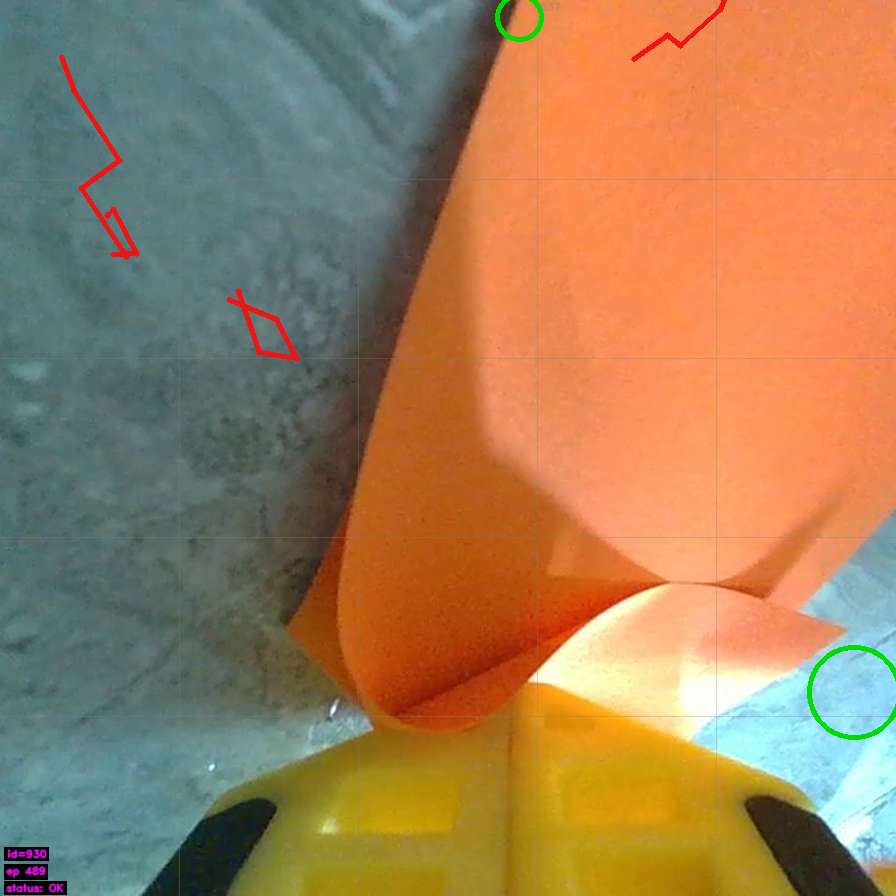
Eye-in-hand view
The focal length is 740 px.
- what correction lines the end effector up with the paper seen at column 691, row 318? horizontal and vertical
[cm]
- right: 1.6 cm; up: 5.4 cm
